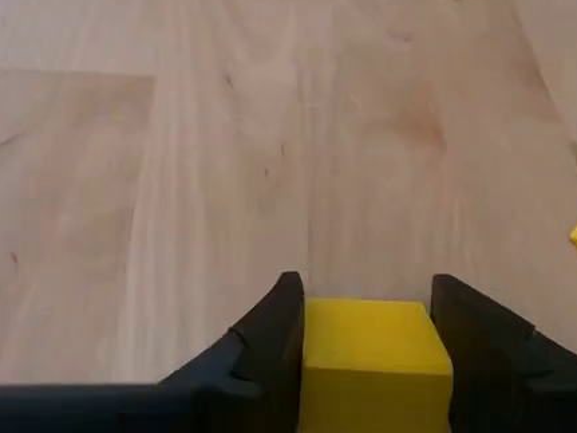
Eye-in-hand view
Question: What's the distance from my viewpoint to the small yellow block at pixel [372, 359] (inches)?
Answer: about 3.3 in

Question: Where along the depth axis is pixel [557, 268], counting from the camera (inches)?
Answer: about 4.6 in

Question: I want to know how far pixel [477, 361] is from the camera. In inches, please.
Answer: about 2.9 in

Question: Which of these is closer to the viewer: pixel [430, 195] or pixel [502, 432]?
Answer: pixel [502, 432]

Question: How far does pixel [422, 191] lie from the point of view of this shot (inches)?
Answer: about 5.0 in

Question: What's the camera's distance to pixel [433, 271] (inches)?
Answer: about 4.5 in

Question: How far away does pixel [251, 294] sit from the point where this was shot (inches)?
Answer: about 4.3 in

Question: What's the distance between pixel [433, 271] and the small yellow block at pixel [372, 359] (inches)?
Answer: about 1.6 in

